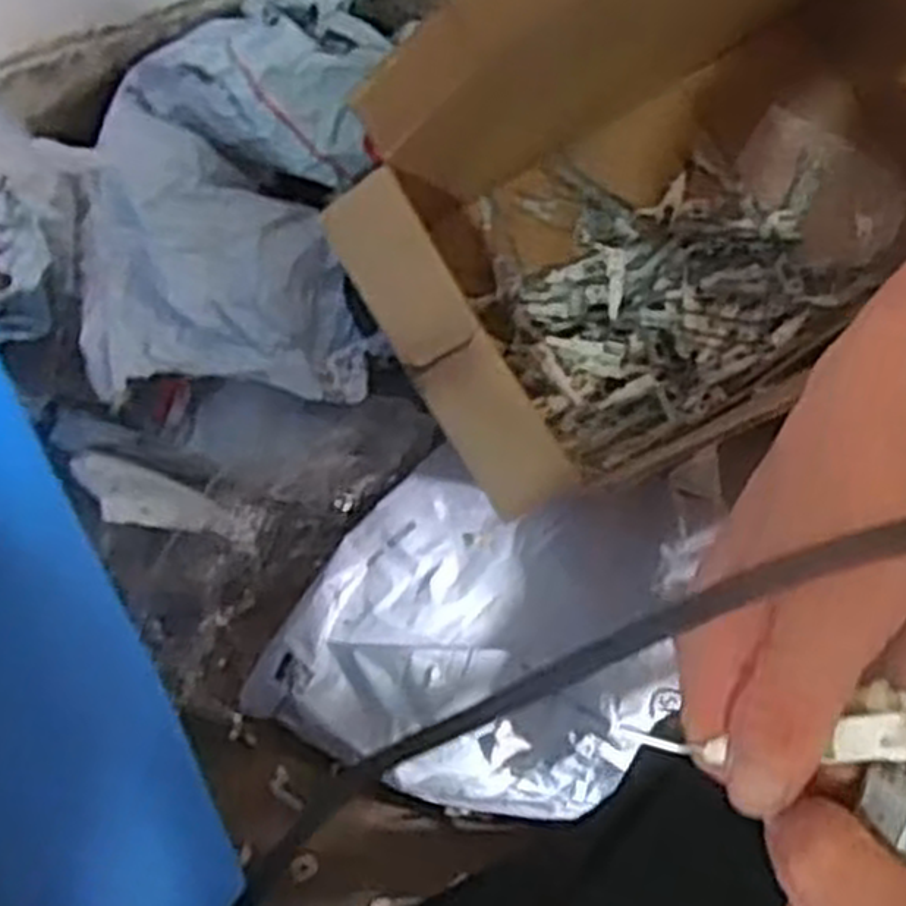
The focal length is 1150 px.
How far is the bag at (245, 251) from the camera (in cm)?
87.6
